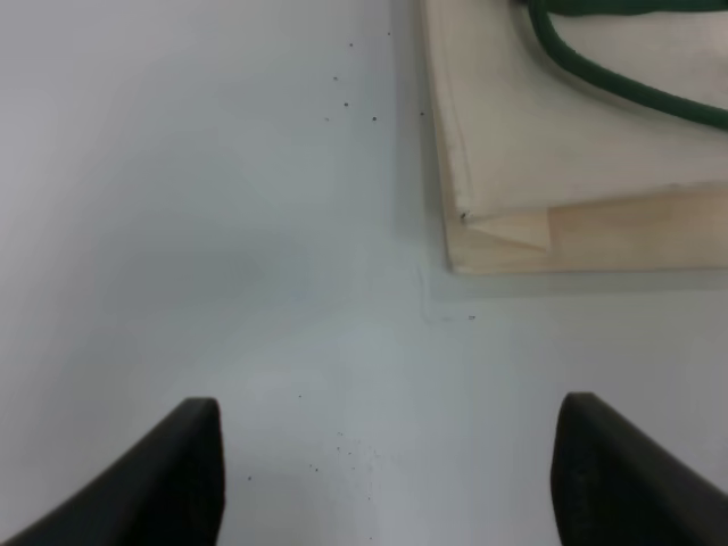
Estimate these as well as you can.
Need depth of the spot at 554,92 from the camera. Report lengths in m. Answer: 0.463
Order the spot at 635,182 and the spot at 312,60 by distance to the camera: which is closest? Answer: spot at 635,182
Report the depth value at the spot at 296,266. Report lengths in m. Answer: 0.406
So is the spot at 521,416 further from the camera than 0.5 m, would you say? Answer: No
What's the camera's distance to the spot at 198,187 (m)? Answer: 0.432
